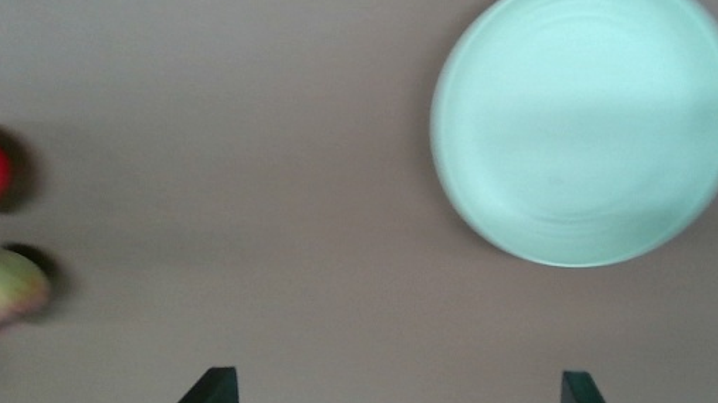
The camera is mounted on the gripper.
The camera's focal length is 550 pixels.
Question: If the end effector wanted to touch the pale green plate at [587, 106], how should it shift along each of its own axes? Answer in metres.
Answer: right by 0.126 m; up by 0.088 m; forward by 0.271 m

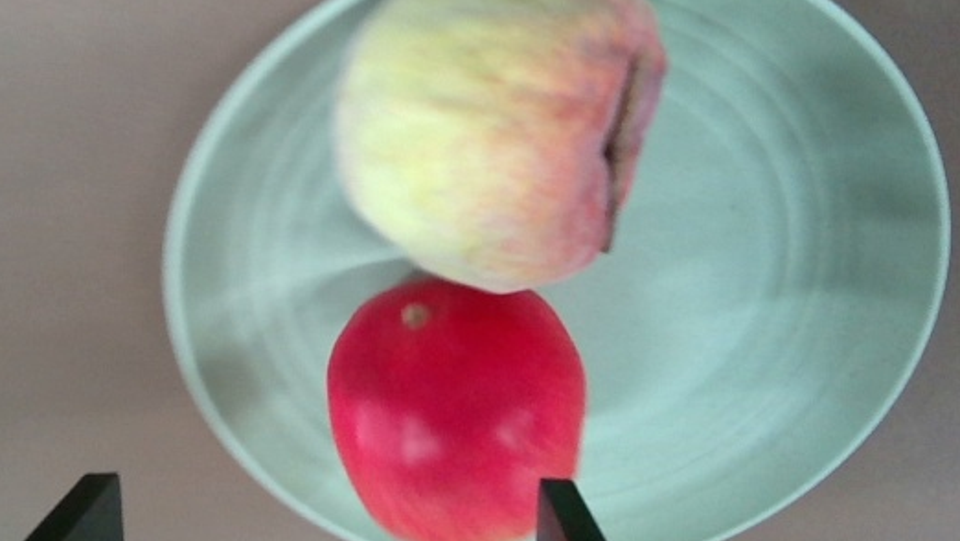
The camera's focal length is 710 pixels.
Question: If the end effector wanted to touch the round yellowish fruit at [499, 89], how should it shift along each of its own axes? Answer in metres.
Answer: right by 0.032 m; up by 0.090 m; back by 0.020 m

